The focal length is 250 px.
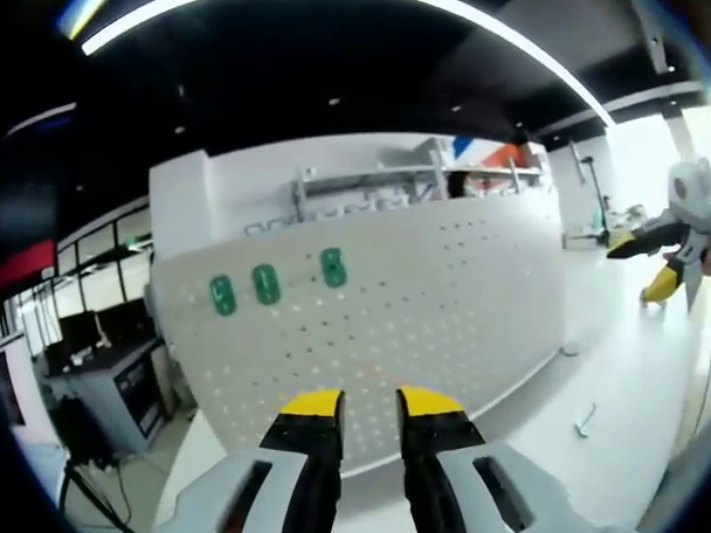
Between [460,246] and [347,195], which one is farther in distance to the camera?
[347,195]

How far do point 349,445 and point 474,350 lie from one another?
9.31 inches

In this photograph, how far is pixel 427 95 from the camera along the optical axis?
7.380 ft

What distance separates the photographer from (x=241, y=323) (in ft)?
0.824

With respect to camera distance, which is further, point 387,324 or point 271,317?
point 387,324

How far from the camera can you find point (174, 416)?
5.224 ft

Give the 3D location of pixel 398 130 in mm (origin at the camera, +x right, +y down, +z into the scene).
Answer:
(543, -1798, 2895)

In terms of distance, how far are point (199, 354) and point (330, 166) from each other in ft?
9.374

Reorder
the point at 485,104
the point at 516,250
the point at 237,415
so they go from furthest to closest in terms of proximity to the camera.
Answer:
the point at 485,104, the point at 516,250, the point at 237,415

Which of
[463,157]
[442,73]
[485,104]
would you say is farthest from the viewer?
[463,157]

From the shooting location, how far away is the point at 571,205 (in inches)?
133.14

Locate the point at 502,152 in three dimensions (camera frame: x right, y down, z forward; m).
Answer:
(2.622, -2.090, 3.586)

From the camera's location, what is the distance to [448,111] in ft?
8.500

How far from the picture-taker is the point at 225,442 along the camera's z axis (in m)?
0.239

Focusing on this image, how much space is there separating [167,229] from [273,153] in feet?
4.809

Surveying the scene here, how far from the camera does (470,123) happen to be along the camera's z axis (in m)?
2.899

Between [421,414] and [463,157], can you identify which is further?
[463,157]

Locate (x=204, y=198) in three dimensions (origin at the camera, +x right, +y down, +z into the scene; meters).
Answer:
(-1.575, -0.714, 2.169)

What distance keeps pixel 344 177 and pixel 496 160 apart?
2980 mm

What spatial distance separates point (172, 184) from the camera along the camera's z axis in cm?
205.0

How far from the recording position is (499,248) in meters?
0.350

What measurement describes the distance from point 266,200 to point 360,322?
2.645 metres

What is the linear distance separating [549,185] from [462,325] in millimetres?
5004
